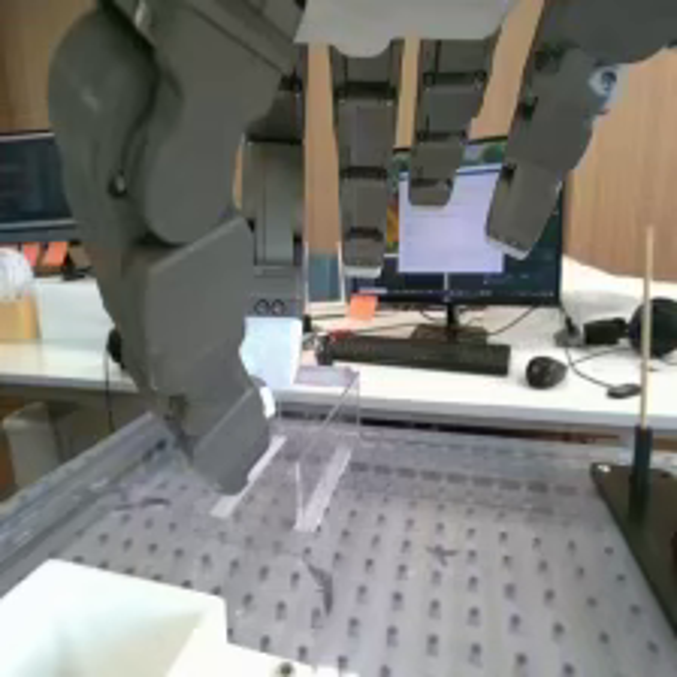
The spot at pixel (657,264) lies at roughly 225.9 cm from the camera.
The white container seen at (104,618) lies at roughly 20.7 cm from the camera.
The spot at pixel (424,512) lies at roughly 36.2 cm from the camera.
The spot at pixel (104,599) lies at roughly 20.6 cm from the camera.
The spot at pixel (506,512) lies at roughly 35.8 cm from the camera.
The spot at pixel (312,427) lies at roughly 50.5 cm from the camera.
